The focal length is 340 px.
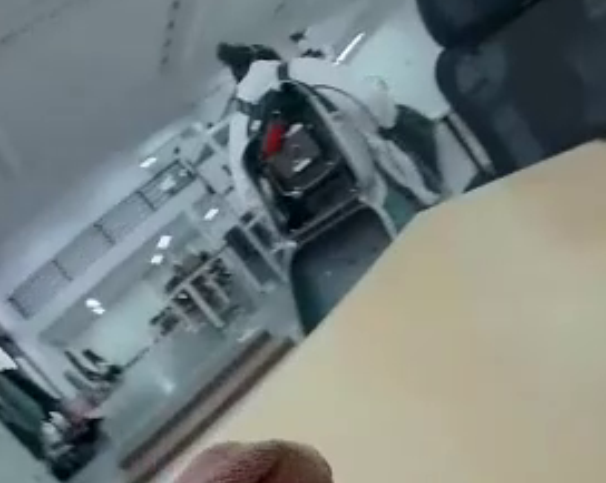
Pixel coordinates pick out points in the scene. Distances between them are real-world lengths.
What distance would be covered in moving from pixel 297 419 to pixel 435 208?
593mm

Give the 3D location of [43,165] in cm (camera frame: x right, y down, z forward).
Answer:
(-237.2, -91.1, 271.5)

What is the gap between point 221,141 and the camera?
3243 millimetres

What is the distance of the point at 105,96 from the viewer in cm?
286.9

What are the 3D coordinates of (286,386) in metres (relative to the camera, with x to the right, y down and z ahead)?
(-0.017, 0.212, 0.478)

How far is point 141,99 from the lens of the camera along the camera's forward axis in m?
3.330

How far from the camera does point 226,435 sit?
43.4cm

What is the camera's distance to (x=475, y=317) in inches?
14.44

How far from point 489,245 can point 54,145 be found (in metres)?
3.458

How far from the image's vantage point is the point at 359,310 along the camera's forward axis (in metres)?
0.571

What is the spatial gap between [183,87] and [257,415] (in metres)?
4.075

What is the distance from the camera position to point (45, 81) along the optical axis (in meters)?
2.118

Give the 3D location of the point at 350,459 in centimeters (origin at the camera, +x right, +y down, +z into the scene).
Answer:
(5.5, 18.9, 26.9)

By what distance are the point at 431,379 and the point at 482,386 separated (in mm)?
56

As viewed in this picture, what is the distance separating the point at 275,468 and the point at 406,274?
522mm

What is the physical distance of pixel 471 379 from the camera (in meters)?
0.285

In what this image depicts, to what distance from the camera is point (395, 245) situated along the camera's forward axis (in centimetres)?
75.4
